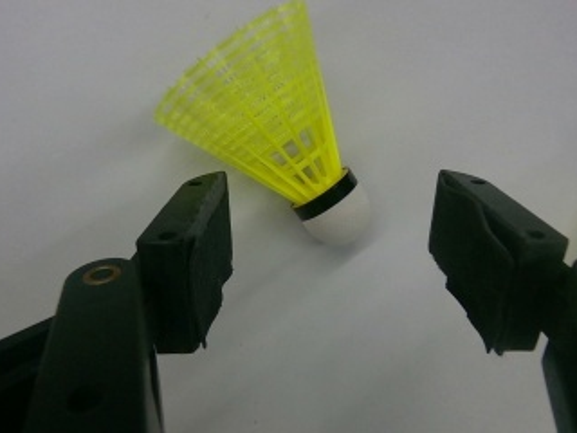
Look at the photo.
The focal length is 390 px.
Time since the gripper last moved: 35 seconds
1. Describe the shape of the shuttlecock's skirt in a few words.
Flared, open cone
2. Does the camera see the point at (x=314, y=376) from a shorter distance than the yellow shuttlecock @ (x=276, y=121)? (Y/N)
N
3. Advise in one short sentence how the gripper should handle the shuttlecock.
Grip it gently by the firm rounded base so the thin plastic skirt isn't crushed.
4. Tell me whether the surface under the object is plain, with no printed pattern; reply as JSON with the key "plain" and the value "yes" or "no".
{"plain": "yes"}
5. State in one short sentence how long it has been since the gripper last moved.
The gripper last moved 35 seconds ago.
